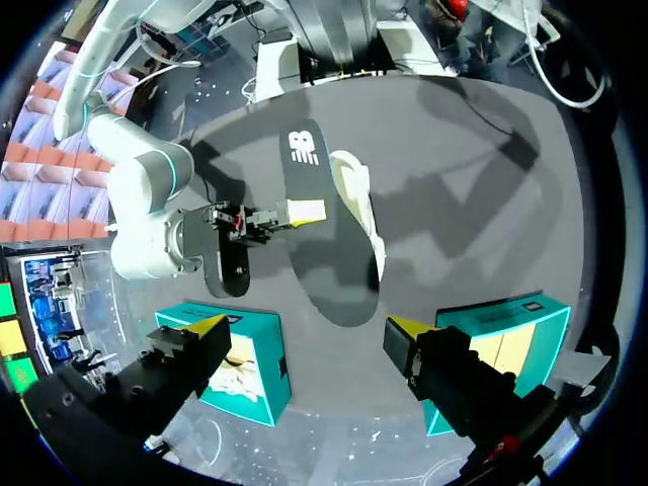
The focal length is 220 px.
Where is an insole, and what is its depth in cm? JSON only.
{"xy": [331, 252], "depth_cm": 22.6}
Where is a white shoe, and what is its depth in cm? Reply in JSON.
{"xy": [349, 172], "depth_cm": 39.9}
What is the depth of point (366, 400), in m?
0.48
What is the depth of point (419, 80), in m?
0.40
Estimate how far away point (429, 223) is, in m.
0.43
